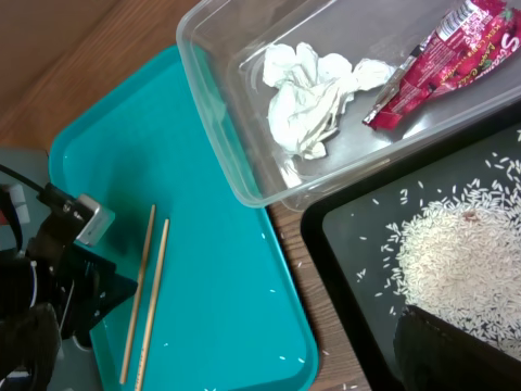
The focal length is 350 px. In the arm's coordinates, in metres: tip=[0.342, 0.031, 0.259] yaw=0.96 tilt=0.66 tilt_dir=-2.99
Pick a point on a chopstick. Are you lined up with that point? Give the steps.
Chopstick: pixel (149, 229)
Where the gripper would land if lowered vertically: (358, 240)
Error right in the picture ~ -0.249 m
Error up in the picture ~ 0.000 m
Picture right, in the arm's axes = (cos(yaw), sin(yaw)) = (cos(0.96), sin(0.96)) = (0.574, 0.819)
Picture up, in the arm's axes = (-sin(yaw), cos(yaw)) = (-0.819, 0.574)
Move = error right * picture right + error up * picture up = -0.249 * (0.574, 0.819) + 0.000 * (-0.819, 0.574) = (-0.143, -0.204) m
Target = tip + move = (0.342, 0.031) + (-0.143, -0.204) = (0.199, -0.173) m
Distance to move = sqrt((-0.143)**2 + (-0.204)**2) = 0.249 m
Lined up (within 0.02 m)? 0.249 >= 0.02, so no
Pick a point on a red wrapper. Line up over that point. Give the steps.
Red wrapper: pixel (484, 28)
Where the gripper would land if lowered vertically: (358, 240)
Error right in the picture ~ 0.096 m
Error up in the picture ~ 0.171 m
Picture right, in the arm's axes = (cos(yaw), sin(yaw)) = (cos(0.96), sin(0.96)) = (0.574, 0.819)
Picture up, in the arm's axes = (-sin(yaw), cos(yaw)) = (-0.819, 0.574)
Move = error right * picture right + error up * picture up = 0.096 * (0.574, 0.819) + 0.171 * (-0.819, 0.574) = (-0.085, 0.177) m
Target = tip + move = (0.342, 0.031) + (-0.085, 0.177) = (0.257, 0.208) m
Distance to move = sqrt((-0.085)**2 + 0.177**2) = 0.196 m
Lined up before the move (within 0.02 m)? 0.196 >= 0.02, so no
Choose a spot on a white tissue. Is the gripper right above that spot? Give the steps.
White tissue: pixel (318, 82)
Where the gripper would land if lowered vertically: (358, 240)
Error right in the picture ~ -0.033 m
Error up in the picture ~ 0.149 m
Picture right, in the arm's axes = (cos(yaw), sin(yaw)) = (cos(0.96), sin(0.96)) = (0.574, 0.819)
Picture up, in the arm's axes = (-sin(yaw), cos(yaw)) = (-0.819, 0.574)
Move = error right * picture right + error up * picture up = -0.033 * (0.574, 0.819) + 0.149 * (-0.819, 0.574) = (-0.141, 0.058) m
Target = tip + move = (0.342, 0.031) + (-0.141, 0.058) = (0.201, 0.089) m
Distance to move = sqrt((-0.141)**2 + 0.058**2) = 0.152 m
Lined up (within 0.02 m)? 0.152 >= 0.02, so no
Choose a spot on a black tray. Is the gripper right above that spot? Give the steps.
Black tray: pixel (446, 163)
Where the gripper would land if lowered vertically: (358, 240)
Error right in the picture ~ 0.072 m
Error up in the picture ~ 0.068 m
Picture right, in the arm's axes = (cos(yaw), sin(yaw)) = (cos(0.96), sin(0.96)) = (0.574, 0.819)
Picture up, in the arm's axes = (-sin(yaw), cos(yaw)) = (-0.819, 0.574)
Move = error right * picture right + error up * picture up = 0.072 * (0.574, 0.819) + 0.068 * (-0.819, 0.574) = (-0.014, 0.098) m
Target = tip + move = (0.342, 0.031) + (-0.014, 0.098) = (0.328, 0.129) m
Distance to move = sqrt((-0.014)**2 + 0.098**2) = 0.099 m
Lined up (within 0.02 m)? 0.099 >= 0.02, so no
